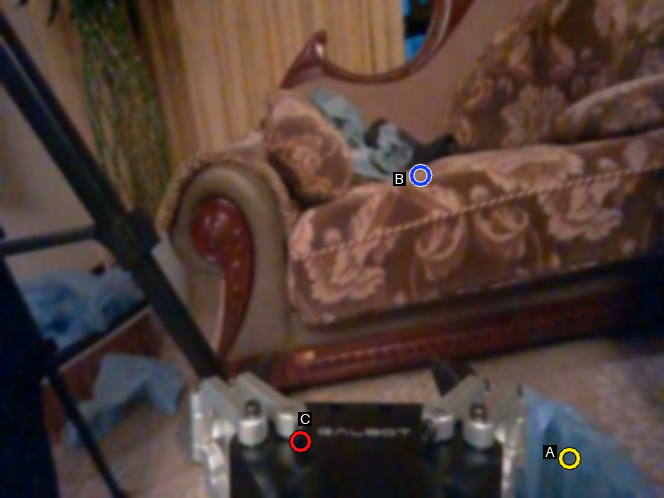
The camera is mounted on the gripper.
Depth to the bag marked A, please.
52.1 centimeters.
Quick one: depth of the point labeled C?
13.0 centimeters.
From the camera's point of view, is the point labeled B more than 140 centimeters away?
No.
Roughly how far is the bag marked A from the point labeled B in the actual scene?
68.0 centimeters.
